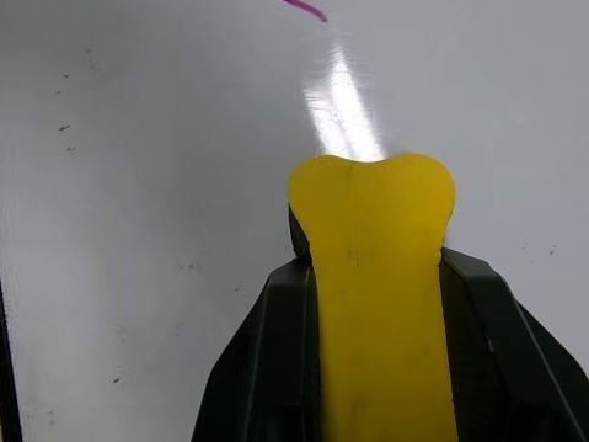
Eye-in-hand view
Relative to the camera, the yellow eraser near (378,339) sits at a depth of 8.3 centimeters.
Given pixel (76,394) and pixel (294,216), the farther one from the lens is pixel (76,394).
Measured from the camera, pixel (106,408) sits behind pixel (491,339) by 5.1 centimeters.
From the lens, pixel (112,287) is about 12.5 centimeters away.
